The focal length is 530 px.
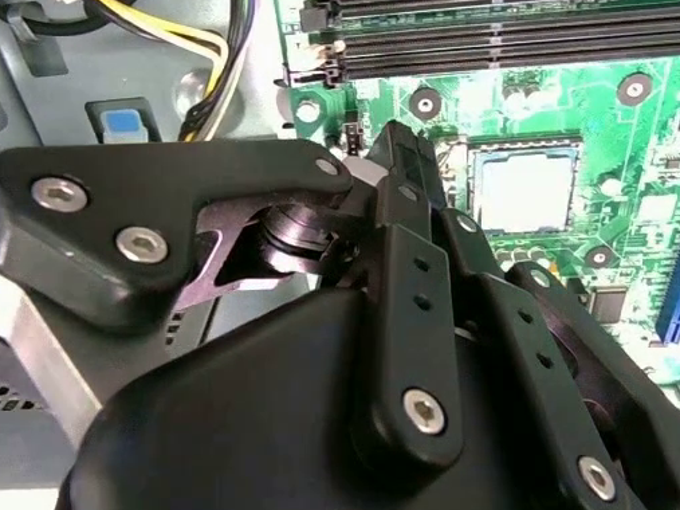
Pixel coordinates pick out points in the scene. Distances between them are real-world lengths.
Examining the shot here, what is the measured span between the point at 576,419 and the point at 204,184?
7.2 cm

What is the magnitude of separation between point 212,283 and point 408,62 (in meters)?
0.116

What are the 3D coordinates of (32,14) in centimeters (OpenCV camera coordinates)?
(-10.9, -8.5, 19.1)

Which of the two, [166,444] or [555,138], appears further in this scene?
[555,138]

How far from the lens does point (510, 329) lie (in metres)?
0.094

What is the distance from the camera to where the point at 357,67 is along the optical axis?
183 millimetres

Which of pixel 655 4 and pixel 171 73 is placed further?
pixel 171 73

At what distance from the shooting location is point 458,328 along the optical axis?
0.352 feet

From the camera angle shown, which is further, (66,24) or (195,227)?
(66,24)

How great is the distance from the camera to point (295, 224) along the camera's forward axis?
116 mm

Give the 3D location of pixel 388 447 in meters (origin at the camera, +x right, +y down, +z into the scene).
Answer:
(0.006, 0.023, 0.063)

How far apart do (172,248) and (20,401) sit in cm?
6.8

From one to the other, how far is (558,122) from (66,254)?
0.179 meters

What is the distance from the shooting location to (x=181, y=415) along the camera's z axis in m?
0.061

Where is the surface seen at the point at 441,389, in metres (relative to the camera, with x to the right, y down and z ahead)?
(0.014, 0.019, 0.073)

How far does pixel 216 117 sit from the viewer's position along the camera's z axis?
7.43 inches

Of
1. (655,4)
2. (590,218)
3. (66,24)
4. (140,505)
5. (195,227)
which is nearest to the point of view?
(140,505)

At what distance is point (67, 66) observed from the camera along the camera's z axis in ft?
0.672

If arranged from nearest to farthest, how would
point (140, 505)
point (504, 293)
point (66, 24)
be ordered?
1. point (140, 505)
2. point (504, 293)
3. point (66, 24)

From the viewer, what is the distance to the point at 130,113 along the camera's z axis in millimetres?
214

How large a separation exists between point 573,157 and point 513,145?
24mm

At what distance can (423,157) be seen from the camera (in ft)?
0.518

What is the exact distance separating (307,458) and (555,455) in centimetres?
3.5
